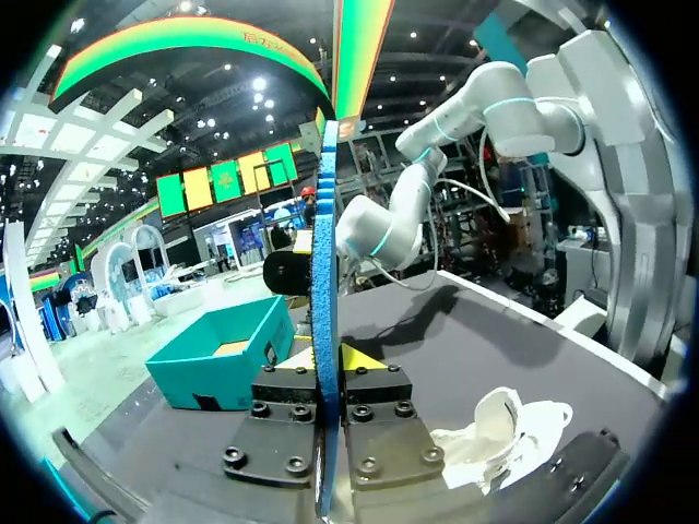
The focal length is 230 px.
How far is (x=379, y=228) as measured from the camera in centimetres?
45.1

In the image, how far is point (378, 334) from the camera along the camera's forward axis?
596mm

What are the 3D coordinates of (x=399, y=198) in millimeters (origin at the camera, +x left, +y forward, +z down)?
(-133, 516, -148)

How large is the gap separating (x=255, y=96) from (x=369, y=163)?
4.297m

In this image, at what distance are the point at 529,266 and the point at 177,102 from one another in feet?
23.308

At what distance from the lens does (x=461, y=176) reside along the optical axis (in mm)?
2382

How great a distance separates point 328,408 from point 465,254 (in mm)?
3256

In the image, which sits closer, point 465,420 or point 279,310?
point 465,420

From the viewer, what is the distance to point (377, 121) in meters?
5.951

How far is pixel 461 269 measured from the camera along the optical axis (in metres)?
2.813

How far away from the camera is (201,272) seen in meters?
5.510

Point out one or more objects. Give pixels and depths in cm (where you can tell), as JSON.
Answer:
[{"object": "insole", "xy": [326, 218], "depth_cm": 8.1}, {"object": "white shoe", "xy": [497, 431]}]

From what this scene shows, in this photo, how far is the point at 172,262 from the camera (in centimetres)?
548.9

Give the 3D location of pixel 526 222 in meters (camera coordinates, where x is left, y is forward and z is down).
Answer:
(-2.753, 2.596, -0.586)

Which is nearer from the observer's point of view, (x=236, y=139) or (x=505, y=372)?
(x=505, y=372)

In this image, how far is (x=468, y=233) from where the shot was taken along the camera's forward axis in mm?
2715

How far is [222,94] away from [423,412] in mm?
6041

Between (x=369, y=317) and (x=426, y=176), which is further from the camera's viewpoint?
(x=369, y=317)
